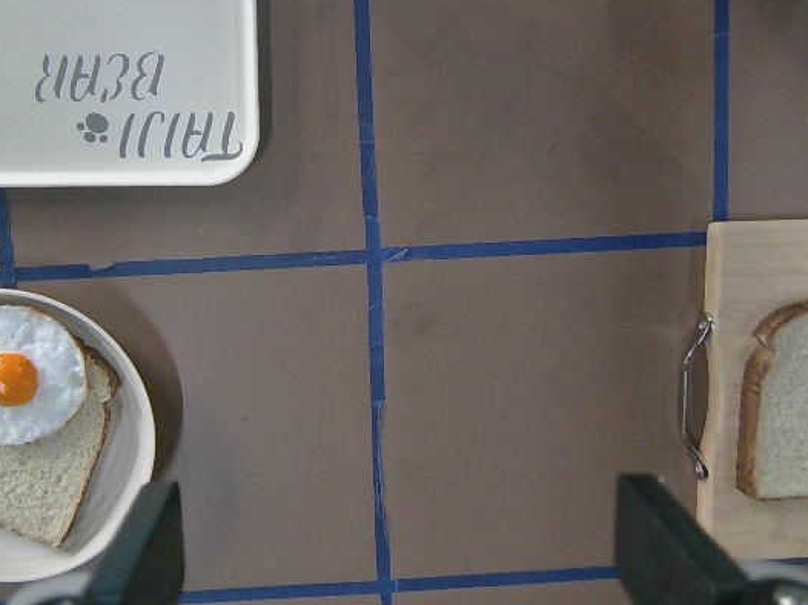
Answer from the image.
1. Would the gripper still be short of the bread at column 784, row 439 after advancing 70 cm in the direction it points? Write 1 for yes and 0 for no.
0
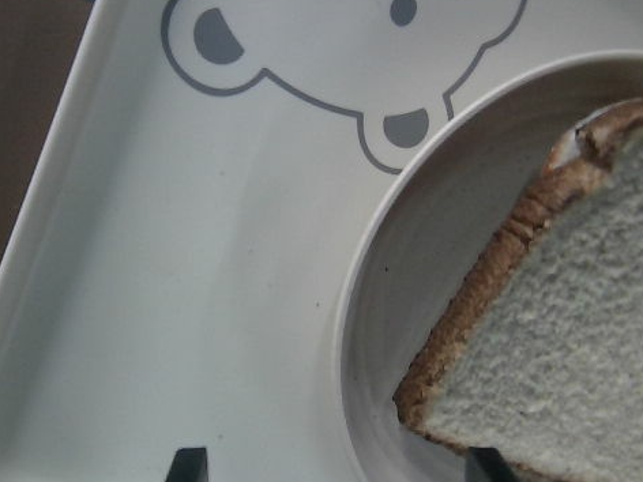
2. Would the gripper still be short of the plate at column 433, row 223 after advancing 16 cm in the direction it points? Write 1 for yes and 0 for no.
0
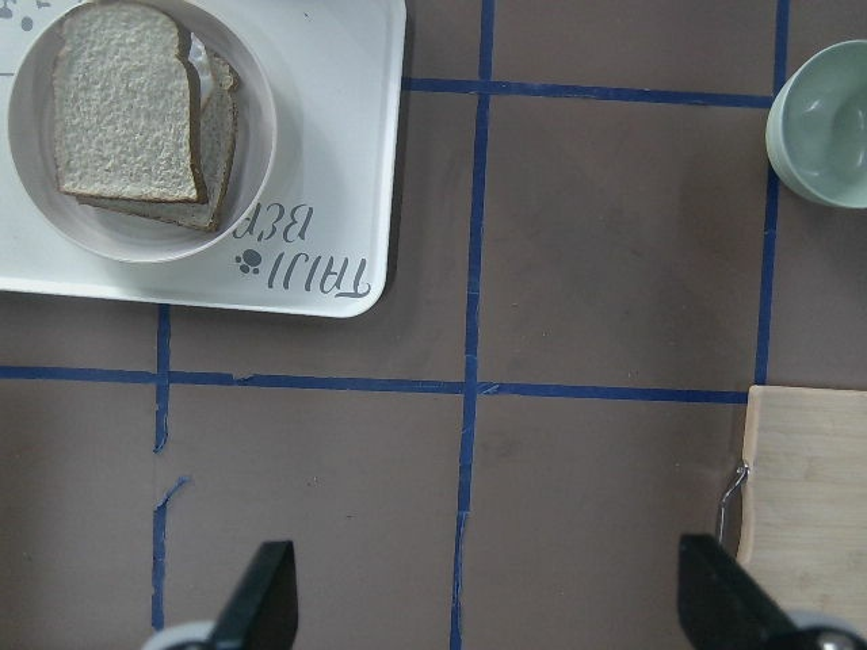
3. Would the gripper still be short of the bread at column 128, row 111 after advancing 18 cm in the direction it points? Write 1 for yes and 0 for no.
1
